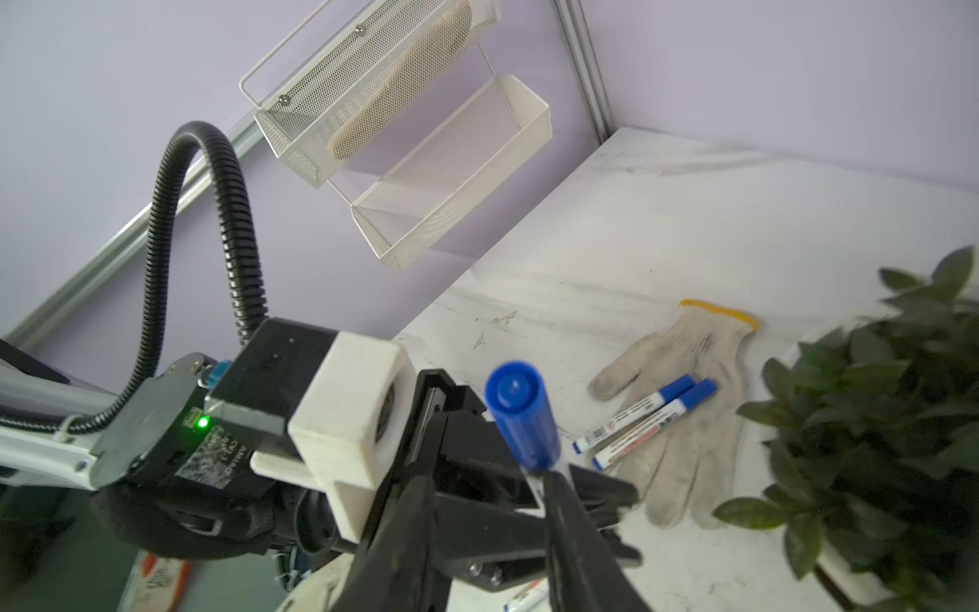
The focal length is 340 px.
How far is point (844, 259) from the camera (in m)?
0.343
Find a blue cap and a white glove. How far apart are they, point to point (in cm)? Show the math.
Blue cap: at (705, 389), depth ≈ 33.2 cm
White glove: at (681, 466), depth ≈ 31.6 cm
Offset across the image ≈ 7.0 cm
Depth offset = 33.2 - 31.6 = 1.6 cm
Distance = √(offset across the image² + depth offset²) = √(7.0² + 1.6²) = 7.2 cm
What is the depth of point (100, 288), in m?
0.513
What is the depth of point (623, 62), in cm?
57.7
